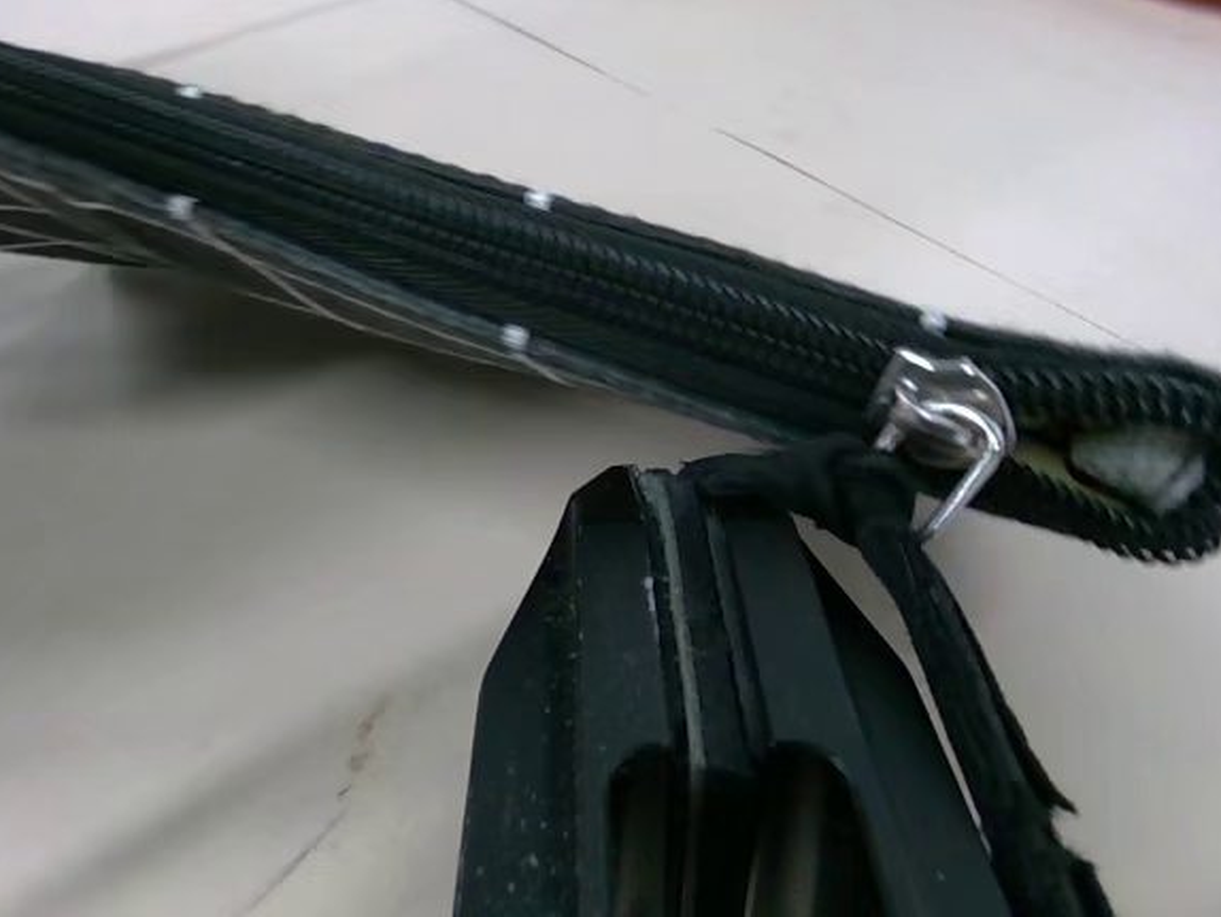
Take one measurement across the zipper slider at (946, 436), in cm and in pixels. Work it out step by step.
Physical size ≈ 1.5 cm
Endpoints: (904, 348), (973, 494)
Apparent size = √((973 - 904)² + (494 - 348)²) = 161 px
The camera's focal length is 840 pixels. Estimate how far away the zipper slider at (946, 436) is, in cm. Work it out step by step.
Distance from the camera = focal length × physical size / apparent size = 840 × 1.5 / 161 = 7.8 cm
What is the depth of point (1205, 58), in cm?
28.9
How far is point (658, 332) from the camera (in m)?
0.084
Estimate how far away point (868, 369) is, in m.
0.081
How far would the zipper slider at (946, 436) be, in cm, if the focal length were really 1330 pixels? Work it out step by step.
Distance from the camera = focal length × physical size / apparent size = 1330 × 1.5 / 161 = 12.4 cm
